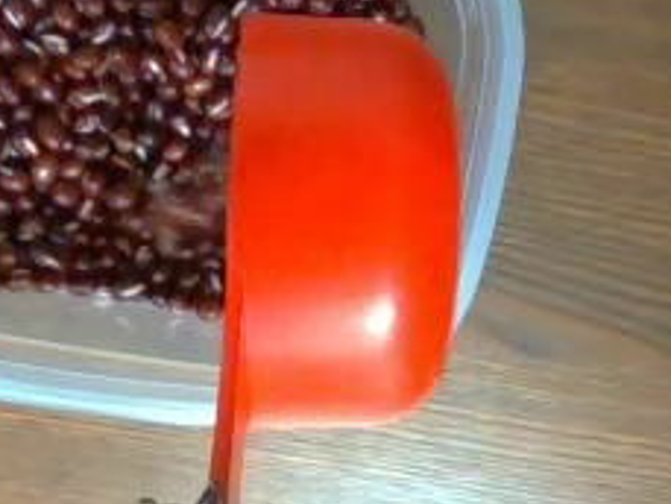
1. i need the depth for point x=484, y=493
That's 28.6cm.
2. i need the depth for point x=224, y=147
That's 21.9cm.
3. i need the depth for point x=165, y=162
That's 21.4cm.
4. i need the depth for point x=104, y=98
That's 20.6cm.
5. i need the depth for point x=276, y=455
That's 27.2cm.
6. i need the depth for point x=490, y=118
That's 18.9cm.
